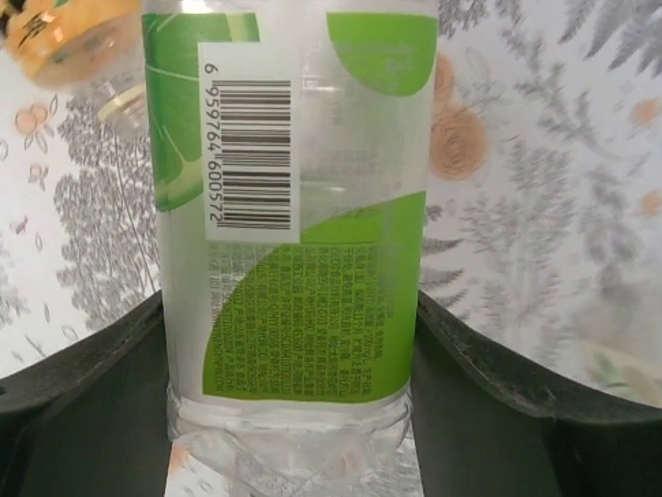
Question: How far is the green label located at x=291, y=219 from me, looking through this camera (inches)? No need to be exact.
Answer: Close to 4 in.

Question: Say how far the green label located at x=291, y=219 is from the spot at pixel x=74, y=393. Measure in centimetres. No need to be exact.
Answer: About 4 cm.

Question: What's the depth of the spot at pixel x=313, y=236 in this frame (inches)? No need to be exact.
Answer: Estimated at 4 in.

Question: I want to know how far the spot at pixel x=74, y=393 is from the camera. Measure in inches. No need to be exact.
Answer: The spot at pixel x=74, y=393 sits about 3 in away.

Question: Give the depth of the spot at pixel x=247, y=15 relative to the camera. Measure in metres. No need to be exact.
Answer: Somewhere near 0.08 m.

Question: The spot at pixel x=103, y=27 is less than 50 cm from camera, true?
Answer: Yes.

